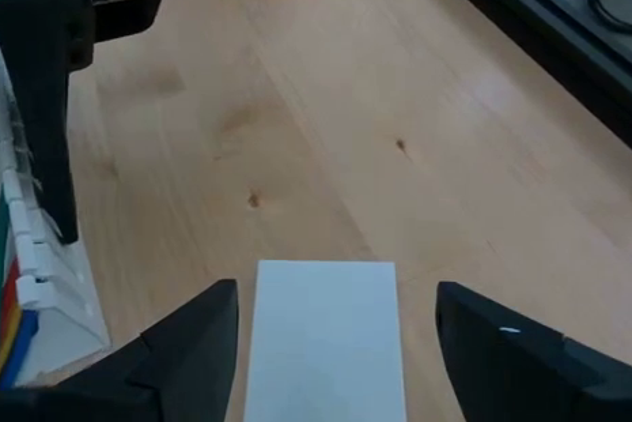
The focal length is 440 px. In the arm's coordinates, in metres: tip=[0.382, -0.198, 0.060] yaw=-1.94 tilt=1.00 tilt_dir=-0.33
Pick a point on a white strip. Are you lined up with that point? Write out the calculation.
White strip: pixel (324, 406)
Spot straight below the gripper: (327, 374)
Error right in the picture ≈ -0.002 m
Error up in the picture ≈ -0.011 m
Picture right, in the arm's axes = (cos(yaw), sin(yaw)) = (cos(-1.94), sin(-1.94)) = (-0.361, -0.933)
Picture up, in the arm's axes = (-sin(yaw), cos(yaw)) = (0.933, -0.361)
Move = error right * picture right + error up * picture up = -0.002 * (-0.361, -0.933) + (-0.011) * (0.933, -0.361) = (-0.010, 0.006) m
Target = tip + move = (0.382, -0.198) + (-0.010, 0.006) = (0.372, -0.192) m
Length of the move = sqrt((-0.010)^2 + 0.006^2) = 0.012 m
Lined up (within 0.02 m)? 0.012 < 0.02, so yes
